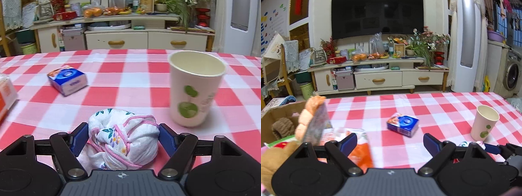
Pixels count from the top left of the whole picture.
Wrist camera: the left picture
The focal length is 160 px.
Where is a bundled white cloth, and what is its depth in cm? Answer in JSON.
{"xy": [124, 141], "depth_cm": 10.8}
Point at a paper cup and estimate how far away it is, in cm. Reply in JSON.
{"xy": [196, 89], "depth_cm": 14.3}
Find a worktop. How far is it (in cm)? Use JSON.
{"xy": [132, 80], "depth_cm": 28.0}
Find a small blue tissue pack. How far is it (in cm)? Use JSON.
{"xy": [67, 79], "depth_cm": 24.2}
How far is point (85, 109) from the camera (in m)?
0.218
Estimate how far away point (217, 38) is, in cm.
111.1
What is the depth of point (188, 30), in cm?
114.8
